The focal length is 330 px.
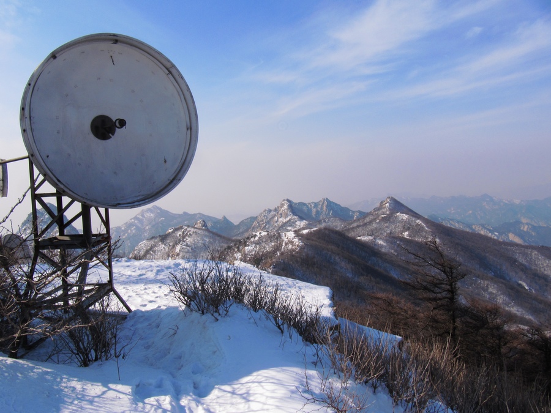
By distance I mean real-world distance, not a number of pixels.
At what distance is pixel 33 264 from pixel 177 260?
9.31 meters

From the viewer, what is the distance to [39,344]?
4707 mm

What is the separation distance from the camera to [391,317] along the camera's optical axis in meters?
23.1

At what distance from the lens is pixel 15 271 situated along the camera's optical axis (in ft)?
12.8

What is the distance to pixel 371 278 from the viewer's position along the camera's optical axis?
7619 centimetres

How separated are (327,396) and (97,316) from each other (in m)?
3.49

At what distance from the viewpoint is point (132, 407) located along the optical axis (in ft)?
10.4

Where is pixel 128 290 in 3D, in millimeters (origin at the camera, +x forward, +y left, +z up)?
(8141, 3585, -2066)

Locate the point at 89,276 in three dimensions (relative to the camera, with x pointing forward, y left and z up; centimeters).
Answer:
(1053, 588, -223)

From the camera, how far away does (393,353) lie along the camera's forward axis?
154 inches

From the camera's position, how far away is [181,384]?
12.4 ft

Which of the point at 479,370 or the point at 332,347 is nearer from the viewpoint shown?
the point at 332,347

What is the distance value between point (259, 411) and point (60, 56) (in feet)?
15.3

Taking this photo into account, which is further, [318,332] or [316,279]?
[316,279]

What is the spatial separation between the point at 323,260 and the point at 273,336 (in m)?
74.3

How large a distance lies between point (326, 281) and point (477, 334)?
48137 mm

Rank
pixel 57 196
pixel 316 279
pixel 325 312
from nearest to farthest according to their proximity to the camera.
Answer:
pixel 57 196 → pixel 325 312 → pixel 316 279

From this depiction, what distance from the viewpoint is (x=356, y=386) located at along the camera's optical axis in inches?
139

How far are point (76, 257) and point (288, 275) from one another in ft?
194

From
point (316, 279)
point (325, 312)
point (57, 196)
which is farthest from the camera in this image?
point (316, 279)

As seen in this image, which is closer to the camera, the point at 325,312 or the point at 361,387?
the point at 361,387

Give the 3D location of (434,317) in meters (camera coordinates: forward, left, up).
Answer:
(19.70, -9.44, -6.59)

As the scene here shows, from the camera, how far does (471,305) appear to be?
23578mm
